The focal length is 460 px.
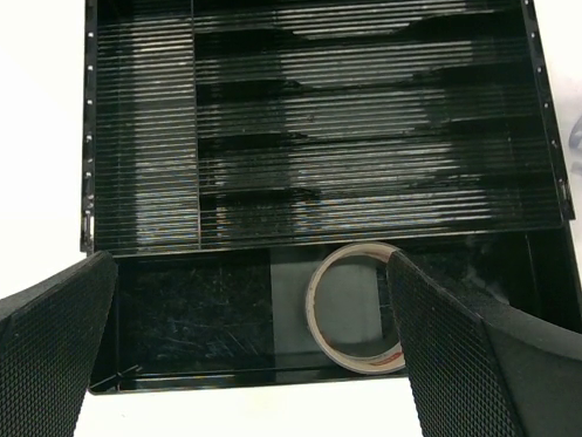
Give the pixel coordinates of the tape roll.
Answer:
[317,301]

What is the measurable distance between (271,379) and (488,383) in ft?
0.82

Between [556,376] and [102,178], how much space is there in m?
0.31

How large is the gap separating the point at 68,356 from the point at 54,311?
15 millimetres

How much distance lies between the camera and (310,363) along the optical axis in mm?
334

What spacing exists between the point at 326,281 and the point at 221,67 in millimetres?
189

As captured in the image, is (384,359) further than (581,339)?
Yes

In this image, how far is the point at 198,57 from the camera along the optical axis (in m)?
0.36

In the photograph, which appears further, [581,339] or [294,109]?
[294,109]

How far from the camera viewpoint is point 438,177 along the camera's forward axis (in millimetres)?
354

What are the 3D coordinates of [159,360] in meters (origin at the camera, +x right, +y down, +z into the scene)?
(-0.097, 0.104, 0.333)

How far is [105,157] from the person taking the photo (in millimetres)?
322

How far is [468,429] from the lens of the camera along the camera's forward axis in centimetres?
9.4

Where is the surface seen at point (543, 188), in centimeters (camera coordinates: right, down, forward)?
(17.5, -2.1, 32.2)

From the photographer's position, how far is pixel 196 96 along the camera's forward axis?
1.155ft

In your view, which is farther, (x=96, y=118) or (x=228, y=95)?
(x=228, y=95)

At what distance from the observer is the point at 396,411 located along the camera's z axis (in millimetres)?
332

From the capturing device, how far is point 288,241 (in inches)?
13.63
